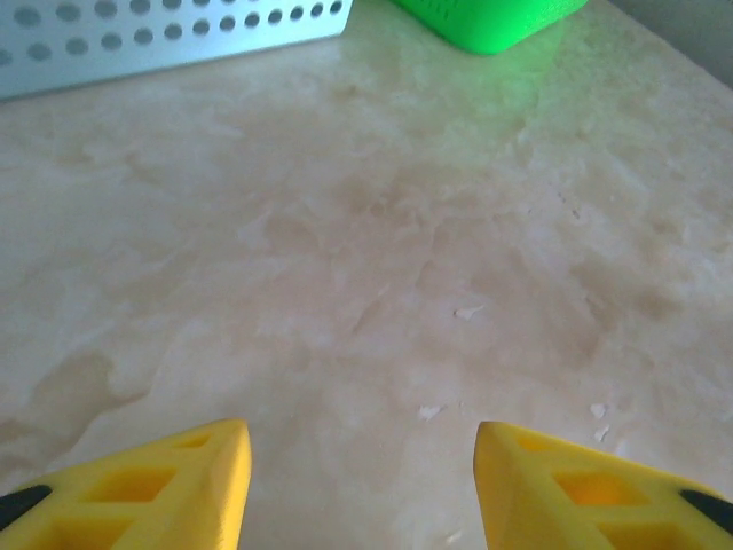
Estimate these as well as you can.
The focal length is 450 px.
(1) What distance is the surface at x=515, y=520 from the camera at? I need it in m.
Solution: 0.072 m
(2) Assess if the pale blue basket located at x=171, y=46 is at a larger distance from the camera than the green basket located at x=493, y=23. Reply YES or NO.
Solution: NO
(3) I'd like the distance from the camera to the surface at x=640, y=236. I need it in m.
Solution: 0.274 m
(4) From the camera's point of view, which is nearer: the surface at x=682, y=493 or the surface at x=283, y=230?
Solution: The surface at x=682, y=493
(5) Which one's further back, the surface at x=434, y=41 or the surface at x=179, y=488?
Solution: The surface at x=434, y=41
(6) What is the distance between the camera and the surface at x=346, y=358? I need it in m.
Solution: 0.181 m
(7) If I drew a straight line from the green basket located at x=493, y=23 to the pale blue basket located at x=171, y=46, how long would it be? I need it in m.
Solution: 0.209 m
